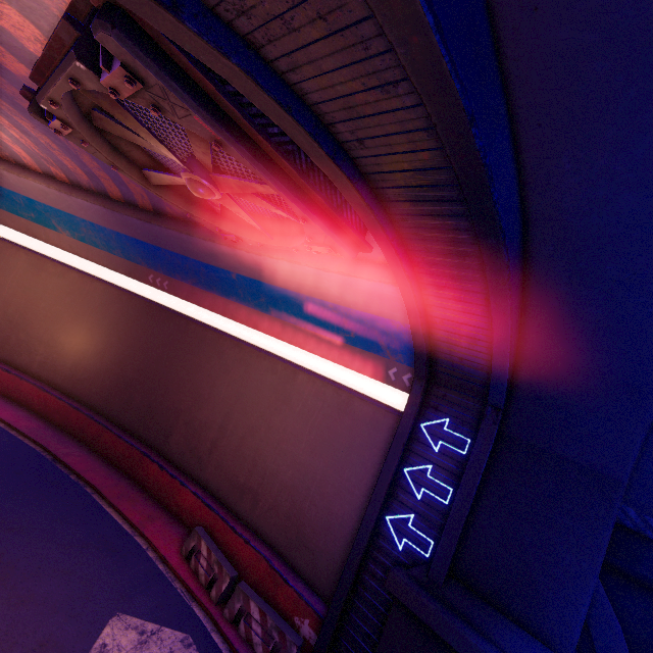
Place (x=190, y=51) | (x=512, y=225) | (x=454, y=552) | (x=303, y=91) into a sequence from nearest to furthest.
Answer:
1. (x=190, y=51)
2. (x=303, y=91)
3. (x=512, y=225)
4. (x=454, y=552)

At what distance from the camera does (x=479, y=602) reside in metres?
7.73

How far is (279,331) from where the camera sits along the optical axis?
45.3ft

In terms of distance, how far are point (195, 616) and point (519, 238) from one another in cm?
1310

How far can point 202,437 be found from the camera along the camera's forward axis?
1459 centimetres

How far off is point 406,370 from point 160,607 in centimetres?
1011

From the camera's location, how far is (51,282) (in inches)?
735

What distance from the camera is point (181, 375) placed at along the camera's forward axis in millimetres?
15883

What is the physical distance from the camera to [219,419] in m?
14.5

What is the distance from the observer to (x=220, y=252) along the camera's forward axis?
43.1 feet

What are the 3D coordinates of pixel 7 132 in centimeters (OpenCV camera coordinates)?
(-1279, -779, 1309)

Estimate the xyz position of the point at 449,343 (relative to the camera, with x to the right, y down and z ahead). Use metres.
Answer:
(3.30, 0.45, 8.77)

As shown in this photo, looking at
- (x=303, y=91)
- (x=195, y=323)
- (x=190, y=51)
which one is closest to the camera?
(x=190, y=51)

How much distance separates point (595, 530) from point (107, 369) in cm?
2020

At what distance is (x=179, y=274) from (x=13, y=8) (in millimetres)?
11585

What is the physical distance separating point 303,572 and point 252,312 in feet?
32.4

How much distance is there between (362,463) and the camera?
1098 cm

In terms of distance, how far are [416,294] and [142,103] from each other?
20.6 feet

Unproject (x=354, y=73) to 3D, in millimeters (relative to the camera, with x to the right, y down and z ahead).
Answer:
(305, -2746, 3551)

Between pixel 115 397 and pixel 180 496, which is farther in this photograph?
pixel 115 397

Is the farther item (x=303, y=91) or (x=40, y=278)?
(x=40, y=278)

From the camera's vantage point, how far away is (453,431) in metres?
9.23

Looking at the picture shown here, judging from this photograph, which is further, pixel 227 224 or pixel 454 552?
pixel 227 224
